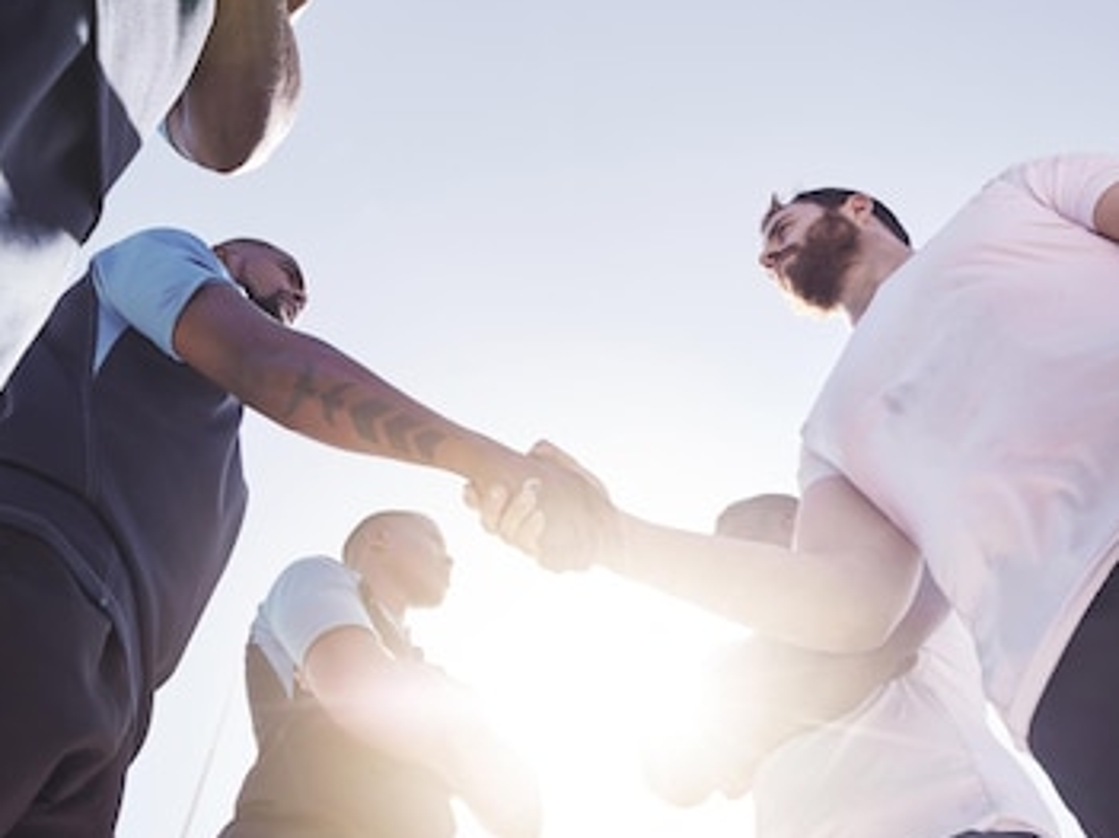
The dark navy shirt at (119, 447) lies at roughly 1.4 m from the camera.
